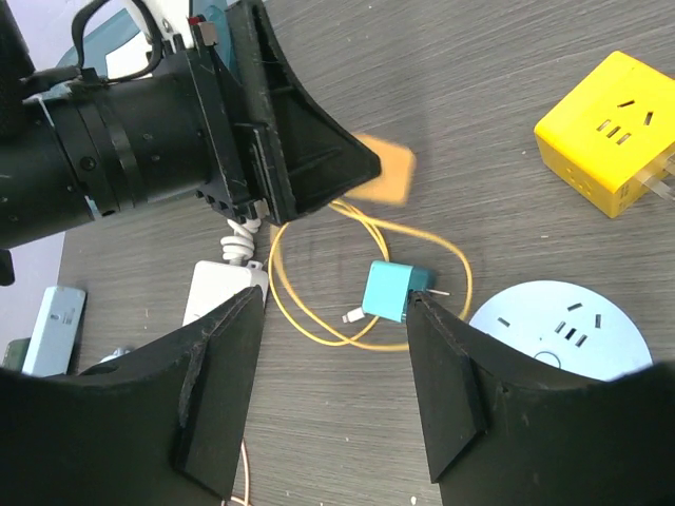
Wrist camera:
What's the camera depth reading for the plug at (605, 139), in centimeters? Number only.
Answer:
21.5
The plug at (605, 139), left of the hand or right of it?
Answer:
right
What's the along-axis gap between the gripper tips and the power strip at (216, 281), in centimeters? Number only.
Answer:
14.8
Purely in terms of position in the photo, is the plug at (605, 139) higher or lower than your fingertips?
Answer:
higher
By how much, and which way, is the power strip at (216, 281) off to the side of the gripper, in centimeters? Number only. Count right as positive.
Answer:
-11.5
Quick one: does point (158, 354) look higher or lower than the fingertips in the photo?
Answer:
lower
